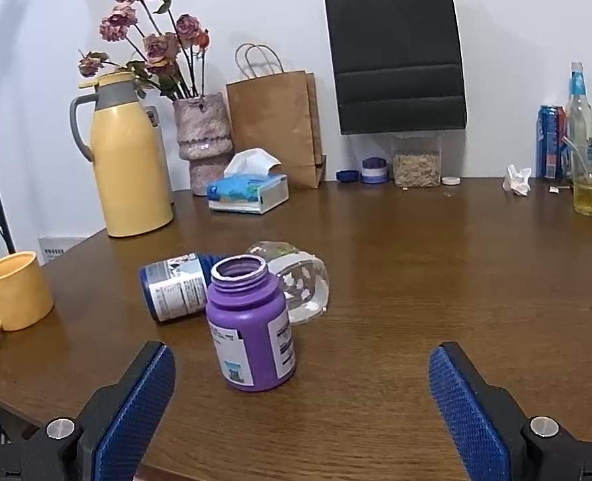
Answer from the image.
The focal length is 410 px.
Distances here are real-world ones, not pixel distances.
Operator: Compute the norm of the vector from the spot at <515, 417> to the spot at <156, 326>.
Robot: approximately 40.4 cm
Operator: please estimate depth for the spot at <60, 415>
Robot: approximately 28.8 cm
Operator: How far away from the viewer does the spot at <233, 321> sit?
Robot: approximately 28.3 cm
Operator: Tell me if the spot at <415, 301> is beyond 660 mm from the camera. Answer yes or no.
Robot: no
